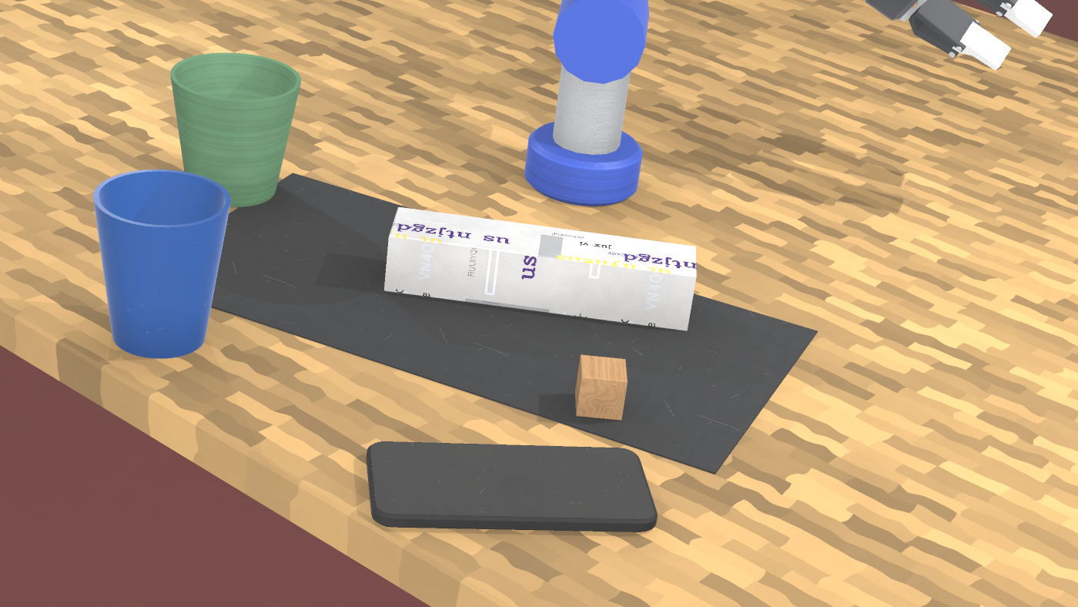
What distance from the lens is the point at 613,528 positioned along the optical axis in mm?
1028

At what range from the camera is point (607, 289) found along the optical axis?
1231mm

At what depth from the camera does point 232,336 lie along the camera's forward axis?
117.1cm

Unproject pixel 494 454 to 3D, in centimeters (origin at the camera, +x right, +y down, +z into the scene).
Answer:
(-2.5, 8.4, 107.0)

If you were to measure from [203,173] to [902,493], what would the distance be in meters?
0.526

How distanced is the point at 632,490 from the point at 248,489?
0.214 m

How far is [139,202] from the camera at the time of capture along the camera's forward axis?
1.151 m

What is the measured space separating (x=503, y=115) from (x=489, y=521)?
0.581 m

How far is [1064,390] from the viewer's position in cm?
123.2

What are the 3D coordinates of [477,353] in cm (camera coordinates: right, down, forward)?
(-3.8, 3.1, 118.5)

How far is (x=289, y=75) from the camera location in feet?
4.390

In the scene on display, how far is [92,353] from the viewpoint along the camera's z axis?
1.133 meters

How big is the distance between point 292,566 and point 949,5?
53.89 inches

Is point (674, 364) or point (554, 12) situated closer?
point (674, 364)

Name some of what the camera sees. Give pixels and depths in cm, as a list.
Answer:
- cube [600,387]: 112.2 cm
- cup [235,127]: 128.8 cm

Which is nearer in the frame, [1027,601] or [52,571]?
[1027,601]

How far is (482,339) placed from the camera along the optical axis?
3.940ft
